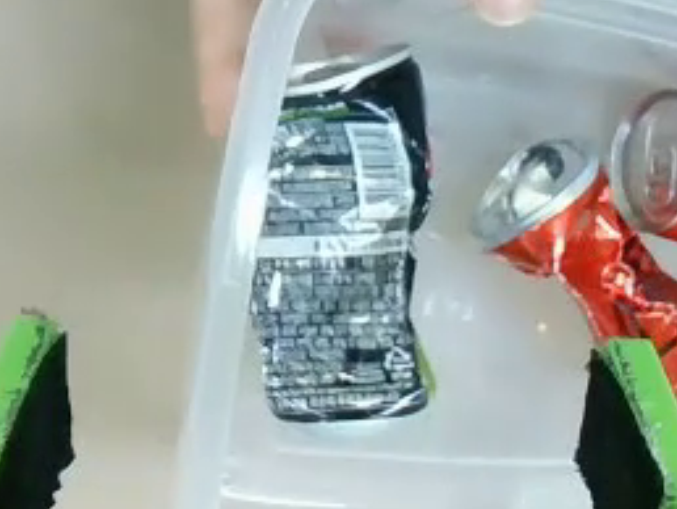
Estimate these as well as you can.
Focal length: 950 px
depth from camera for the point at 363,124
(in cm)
24.2 centimetres
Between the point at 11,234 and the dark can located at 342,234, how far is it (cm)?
20.5 centimetres
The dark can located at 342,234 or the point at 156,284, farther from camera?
the point at 156,284
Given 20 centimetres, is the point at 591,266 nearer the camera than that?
no
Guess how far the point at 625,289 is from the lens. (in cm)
28.7 centimetres
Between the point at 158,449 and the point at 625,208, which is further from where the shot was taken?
the point at 158,449
